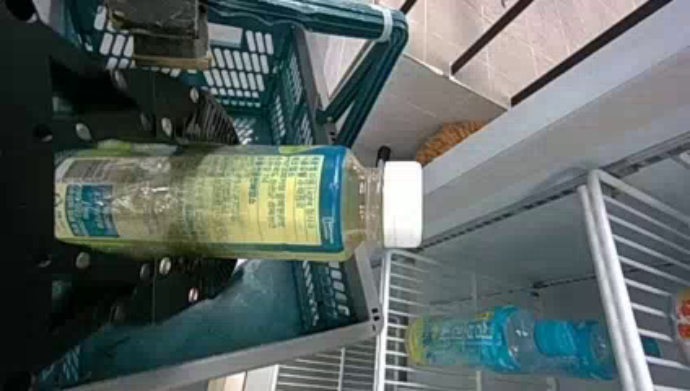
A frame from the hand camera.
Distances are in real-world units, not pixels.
| the spot at pixel (196,186) distance from the spot at pixel (417,253) | 42 centimeters |
| camera depth of the spot at pixel (173,87) | 13 centimeters |
| depth reading for the spot at pixel (231,189) | 16 centimeters |
| the spot at pixel (100,264) camera range | 10 centimeters |
| the spot at pixel (196,186) depth estimate | 16 centimeters |
| real distance the spot at pixel (213,225) to the spot at pixel (100,264) | 6 centimeters |
| depth at the spot at pixel (213,225) | 16 centimeters |
